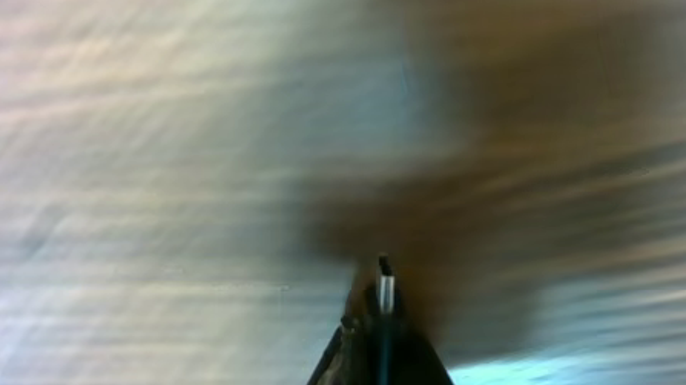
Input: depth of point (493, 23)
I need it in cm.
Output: Around 7.2 centimeters.
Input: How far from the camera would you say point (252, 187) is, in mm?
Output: 95 millimeters from the camera.
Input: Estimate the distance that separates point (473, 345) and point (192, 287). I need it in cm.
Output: I'd say 5.8 centimeters.
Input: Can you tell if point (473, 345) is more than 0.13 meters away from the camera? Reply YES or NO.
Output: NO
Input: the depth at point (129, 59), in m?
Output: The depth is 0.091 meters.
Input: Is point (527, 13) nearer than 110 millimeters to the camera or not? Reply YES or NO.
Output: YES
